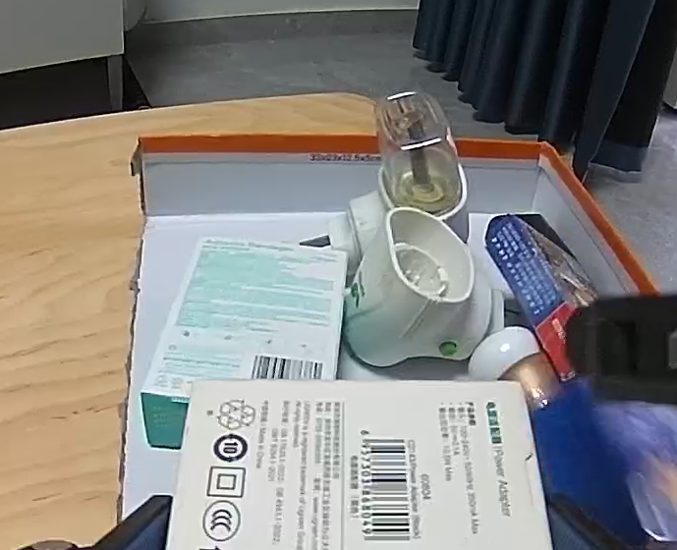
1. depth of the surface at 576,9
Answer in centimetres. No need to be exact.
120
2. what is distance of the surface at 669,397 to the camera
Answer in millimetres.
110
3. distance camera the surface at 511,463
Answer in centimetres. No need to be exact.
14
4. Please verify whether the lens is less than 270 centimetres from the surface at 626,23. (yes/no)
yes
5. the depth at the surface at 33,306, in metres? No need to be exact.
0.34
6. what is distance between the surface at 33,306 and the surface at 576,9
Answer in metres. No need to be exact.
1.14
